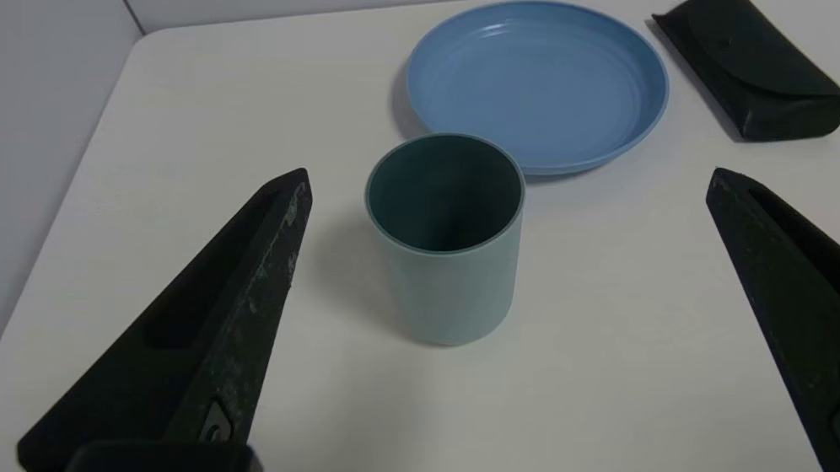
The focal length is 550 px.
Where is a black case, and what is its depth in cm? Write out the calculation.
Pixel: (747, 81)
Edges: (713, 96), (788, 39)
Size in pixels = sqrt((788 - 713)^2 + (96 - 39)^2) = 94 px
True size ≈ 7.0 cm
Distance from the camera = focal length * true size / size in pixels = 550 * 7.0 / 94 = 41.0 cm
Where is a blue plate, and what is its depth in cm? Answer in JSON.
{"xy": [538, 81], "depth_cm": 44.3}
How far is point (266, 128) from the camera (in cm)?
43.0
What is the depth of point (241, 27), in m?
0.524
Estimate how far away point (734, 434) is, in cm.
27.0
